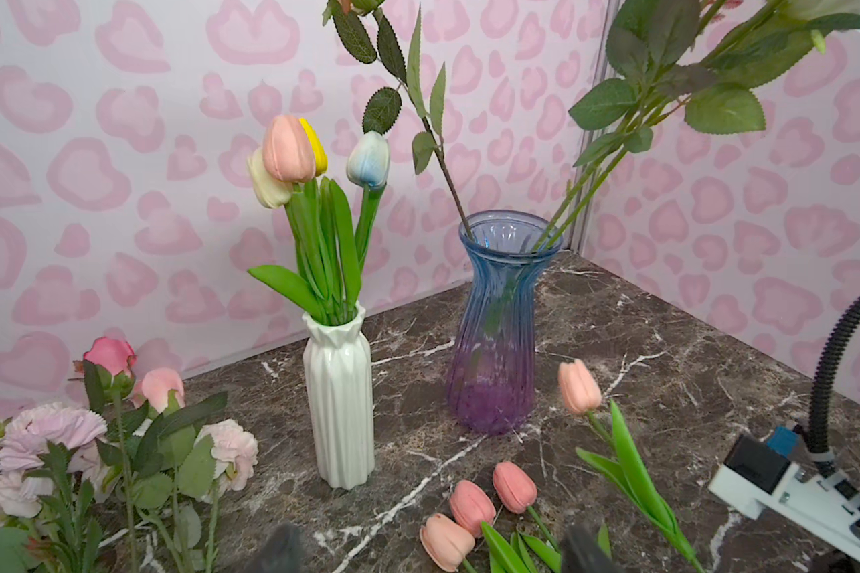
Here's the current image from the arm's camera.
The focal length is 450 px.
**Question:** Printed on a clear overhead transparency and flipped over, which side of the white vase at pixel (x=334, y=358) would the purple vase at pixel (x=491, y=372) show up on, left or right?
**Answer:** Left

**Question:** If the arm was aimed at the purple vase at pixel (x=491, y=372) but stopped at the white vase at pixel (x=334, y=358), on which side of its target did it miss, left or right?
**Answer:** Left

